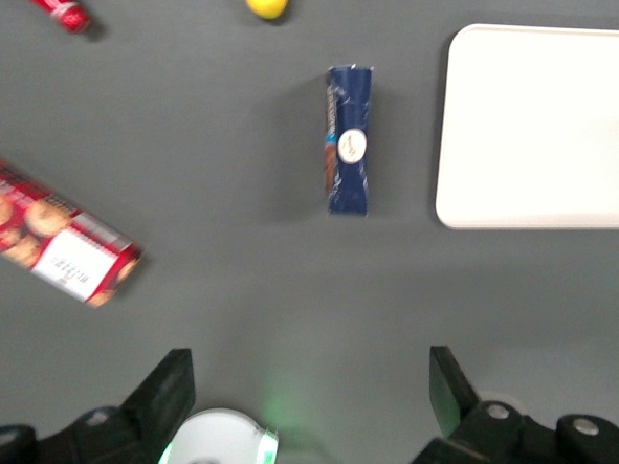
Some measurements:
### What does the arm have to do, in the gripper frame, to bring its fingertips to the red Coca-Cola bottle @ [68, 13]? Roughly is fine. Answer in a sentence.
You'd move 25cm to the left, 21cm up and 27cm forward.

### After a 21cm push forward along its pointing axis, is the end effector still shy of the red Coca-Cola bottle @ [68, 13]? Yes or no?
Yes.

